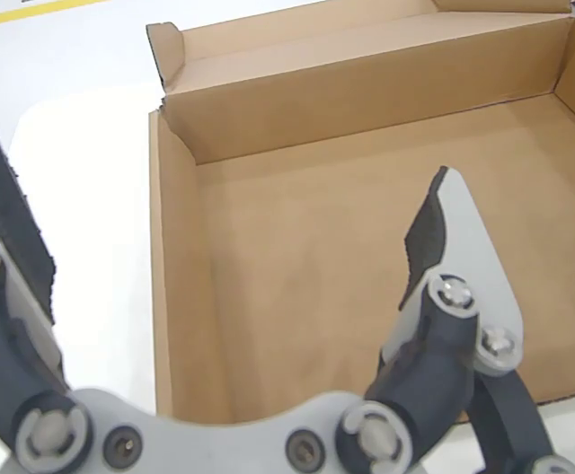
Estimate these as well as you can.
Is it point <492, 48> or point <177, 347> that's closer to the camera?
The closer one is point <177, 347>.
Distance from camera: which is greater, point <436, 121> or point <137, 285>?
I'd go with point <436, 121>.
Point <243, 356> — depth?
Its depth is about 10.4 in.
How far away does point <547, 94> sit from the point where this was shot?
Roughly 14.0 in from the viewpoint.
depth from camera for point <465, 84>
Close to 13.2 in.
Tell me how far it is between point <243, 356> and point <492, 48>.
That's roughly 10.9 in.
